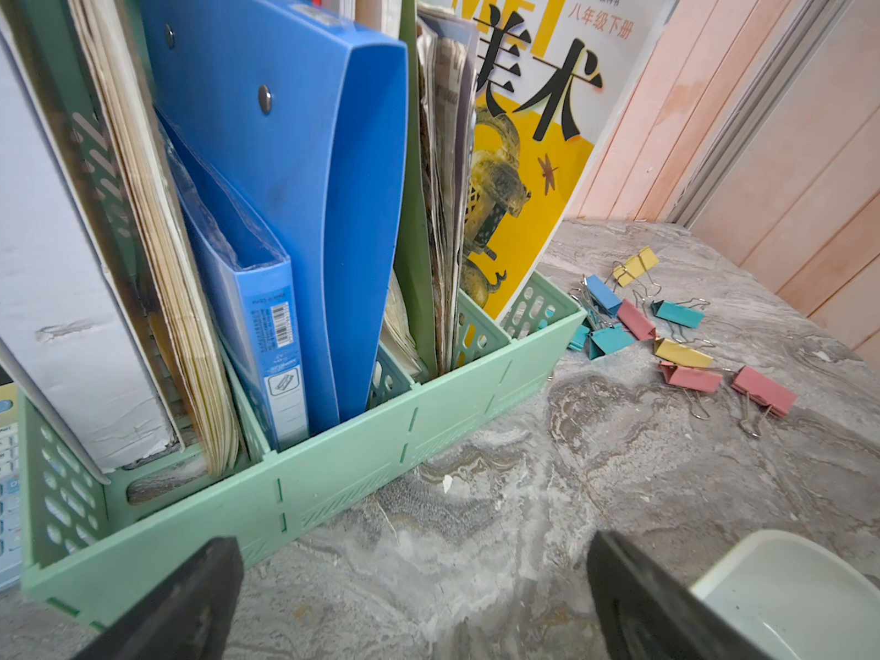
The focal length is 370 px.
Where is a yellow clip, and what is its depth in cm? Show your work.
Position in the image: (671, 351)
Edges: (656, 344), (707, 366)
Apparent size = √((707 - 656)² + (366 - 344)²) = 56 px
Actual size ≈ 5.8 cm
Depth = focal length × actual size / apparent size = 370 × 5.8 / 56 = 38.3 cm
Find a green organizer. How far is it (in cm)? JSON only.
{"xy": [102, 546], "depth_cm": 12.8}
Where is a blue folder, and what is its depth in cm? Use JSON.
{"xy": [311, 159], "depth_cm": 11.0}
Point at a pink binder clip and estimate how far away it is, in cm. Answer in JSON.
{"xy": [634, 319], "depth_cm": 42.7}
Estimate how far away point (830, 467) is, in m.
0.343
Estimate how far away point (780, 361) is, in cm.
44.5
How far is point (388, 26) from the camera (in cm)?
13.9
